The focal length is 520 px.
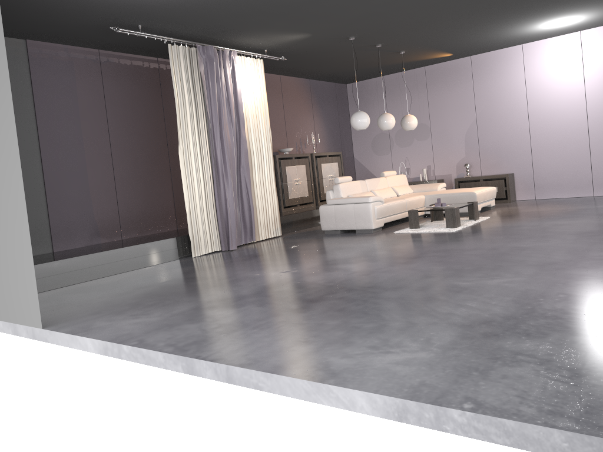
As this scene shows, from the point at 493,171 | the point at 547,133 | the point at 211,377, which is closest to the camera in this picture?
the point at 211,377

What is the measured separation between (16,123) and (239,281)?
12.1 feet

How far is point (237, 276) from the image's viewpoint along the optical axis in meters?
5.23

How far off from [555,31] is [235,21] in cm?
592

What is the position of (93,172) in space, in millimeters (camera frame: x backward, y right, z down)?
(-7160, -2849, -378)

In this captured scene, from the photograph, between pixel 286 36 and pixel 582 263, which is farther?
pixel 286 36

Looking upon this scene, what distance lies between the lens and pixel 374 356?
2.59 meters

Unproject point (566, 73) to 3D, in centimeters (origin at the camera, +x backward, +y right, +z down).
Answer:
(-959, 488, -233)

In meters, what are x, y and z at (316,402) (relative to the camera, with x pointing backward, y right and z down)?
(-2.35, 0.07, 0.91)

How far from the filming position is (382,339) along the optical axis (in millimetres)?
2837

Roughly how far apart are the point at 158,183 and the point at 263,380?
19.4ft

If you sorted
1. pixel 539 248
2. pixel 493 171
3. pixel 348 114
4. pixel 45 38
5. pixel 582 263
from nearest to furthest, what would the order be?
pixel 582 263 < pixel 539 248 < pixel 45 38 < pixel 493 171 < pixel 348 114

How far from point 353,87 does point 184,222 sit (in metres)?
5.89

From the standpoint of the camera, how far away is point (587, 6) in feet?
25.5

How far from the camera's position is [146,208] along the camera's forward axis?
25.6ft

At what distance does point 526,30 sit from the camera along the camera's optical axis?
8.89 metres

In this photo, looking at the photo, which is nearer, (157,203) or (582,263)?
(582,263)

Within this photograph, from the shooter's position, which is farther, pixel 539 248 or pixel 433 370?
pixel 539 248

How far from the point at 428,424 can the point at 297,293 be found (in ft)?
7.22

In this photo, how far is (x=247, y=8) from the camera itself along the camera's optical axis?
6.26 m

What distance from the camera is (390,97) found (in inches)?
464

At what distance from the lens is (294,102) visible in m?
10.8

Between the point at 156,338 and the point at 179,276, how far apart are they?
7.45 ft
